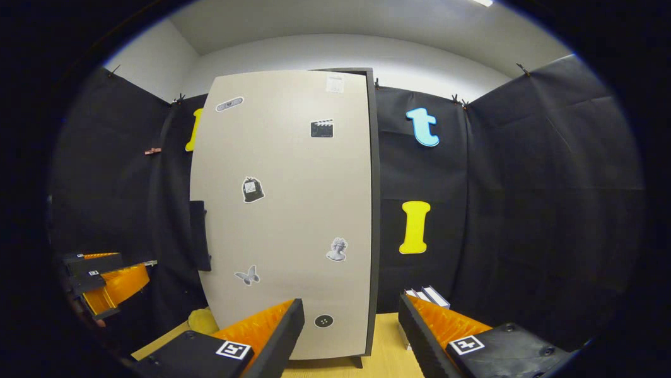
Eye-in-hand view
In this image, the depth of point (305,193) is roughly 0.356 m.
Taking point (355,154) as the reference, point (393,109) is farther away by 0.611 m.
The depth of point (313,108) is 0.374 m.
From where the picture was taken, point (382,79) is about 1.051 m away.
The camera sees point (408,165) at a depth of 0.967 m.
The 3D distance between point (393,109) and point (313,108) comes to 0.780 m.
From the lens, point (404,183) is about 0.960 m away.
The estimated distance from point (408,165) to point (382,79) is 0.639 m.
